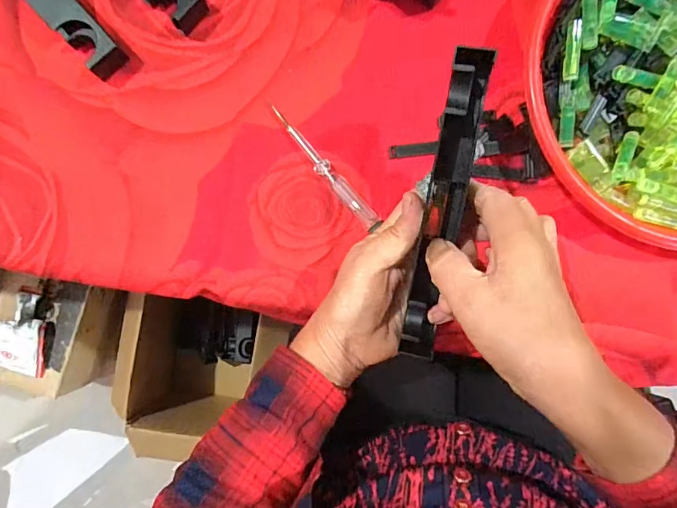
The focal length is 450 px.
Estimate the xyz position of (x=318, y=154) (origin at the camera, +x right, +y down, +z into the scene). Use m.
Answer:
(-0.016, -0.080, 0.360)

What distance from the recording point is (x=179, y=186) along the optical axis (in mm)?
369

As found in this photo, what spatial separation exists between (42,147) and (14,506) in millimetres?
1725

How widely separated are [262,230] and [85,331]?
1.657 feet

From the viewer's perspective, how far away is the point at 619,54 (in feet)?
1.055

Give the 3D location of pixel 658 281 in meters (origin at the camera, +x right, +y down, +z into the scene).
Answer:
(0.252, 0.022, 0.354)

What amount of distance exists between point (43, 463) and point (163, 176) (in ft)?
5.815

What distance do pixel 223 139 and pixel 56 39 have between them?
16.6cm

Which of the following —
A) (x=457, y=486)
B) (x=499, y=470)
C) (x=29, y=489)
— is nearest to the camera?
(x=457, y=486)

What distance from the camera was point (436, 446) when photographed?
354 mm

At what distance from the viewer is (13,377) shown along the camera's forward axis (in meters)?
0.669

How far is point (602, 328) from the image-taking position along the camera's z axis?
35.5 cm

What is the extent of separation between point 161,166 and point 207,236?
7.0 centimetres

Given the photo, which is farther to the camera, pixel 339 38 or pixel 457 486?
pixel 339 38

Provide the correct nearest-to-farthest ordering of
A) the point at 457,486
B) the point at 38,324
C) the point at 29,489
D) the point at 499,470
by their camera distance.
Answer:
1. the point at 457,486
2. the point at 499,470
3. the point at 38,324
4. the point at 29,489

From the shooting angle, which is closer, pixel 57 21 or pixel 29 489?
pixel 57 21

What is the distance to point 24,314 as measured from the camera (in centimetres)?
66.0

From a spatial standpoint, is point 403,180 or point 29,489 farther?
point 29,489

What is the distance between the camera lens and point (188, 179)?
1.211ft

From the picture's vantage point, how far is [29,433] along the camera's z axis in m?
1.580

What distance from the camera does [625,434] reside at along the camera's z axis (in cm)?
21.8

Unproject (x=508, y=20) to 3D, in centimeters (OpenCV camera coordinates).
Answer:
(13.8, -19.0, 36.6)

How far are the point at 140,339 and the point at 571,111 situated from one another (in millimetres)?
637
